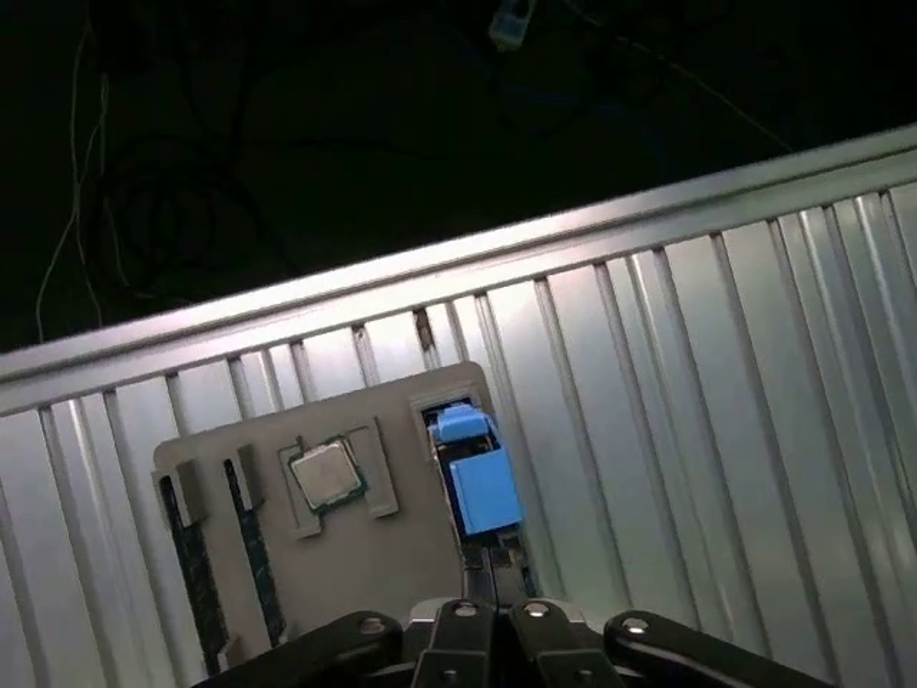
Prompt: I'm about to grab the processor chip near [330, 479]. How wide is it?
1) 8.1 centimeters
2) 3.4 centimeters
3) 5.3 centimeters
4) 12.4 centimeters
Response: 2)

